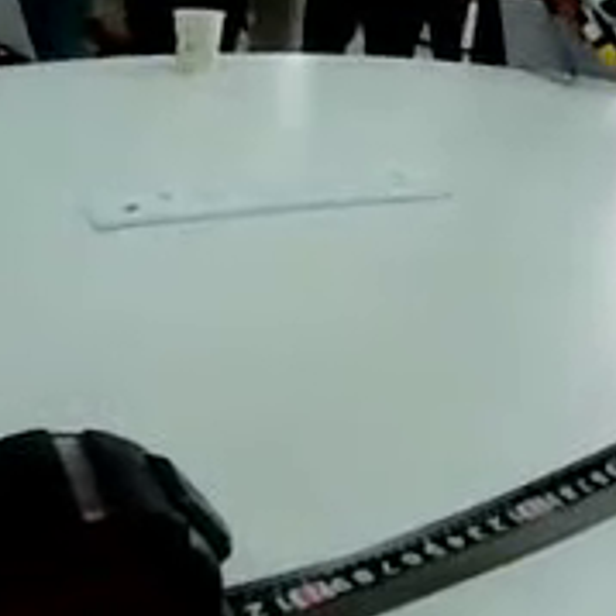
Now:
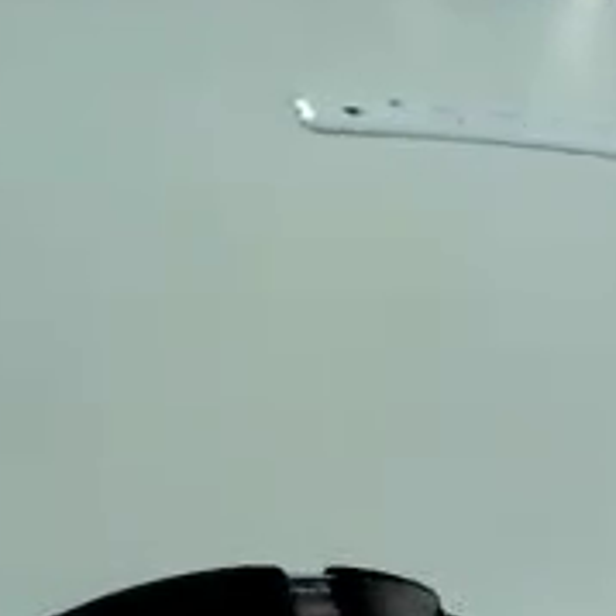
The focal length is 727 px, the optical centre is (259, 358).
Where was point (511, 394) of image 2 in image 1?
[269, 393]
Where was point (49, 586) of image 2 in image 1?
out of view
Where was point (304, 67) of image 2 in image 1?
[95, 176]
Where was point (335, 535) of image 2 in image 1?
hidden
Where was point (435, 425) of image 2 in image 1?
[209, 423]
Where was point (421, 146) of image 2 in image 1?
[195, 226]
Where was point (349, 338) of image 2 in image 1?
[138, 376]
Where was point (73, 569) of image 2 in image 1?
out of view
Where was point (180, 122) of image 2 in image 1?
out of view
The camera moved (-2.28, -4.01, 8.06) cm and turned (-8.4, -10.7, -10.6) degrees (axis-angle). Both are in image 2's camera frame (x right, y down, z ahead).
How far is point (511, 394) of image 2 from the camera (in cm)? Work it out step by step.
In image 1: (269, 393)
Lens distortion: too large to triangulate
Depth ≈ 25.6 cm
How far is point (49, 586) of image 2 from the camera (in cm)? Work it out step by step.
In image 1: out of view, so can't triangulate
Depth ≈ 18.6 cm
